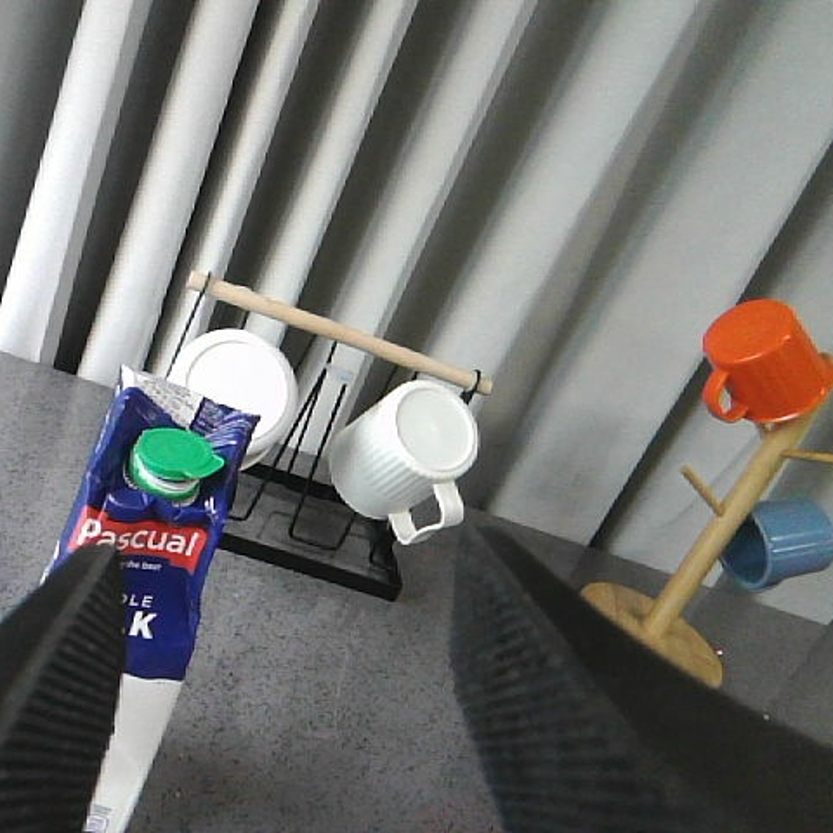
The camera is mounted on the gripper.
If the centre marker had to be moved to sit on the mug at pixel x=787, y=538, should the marker go left or right?
1. right
2. left
1
If the mug and the cup were packed in a box in reverse order from how the photo shows them, which side would the cup be on, left or right?
1. left
2. right
2
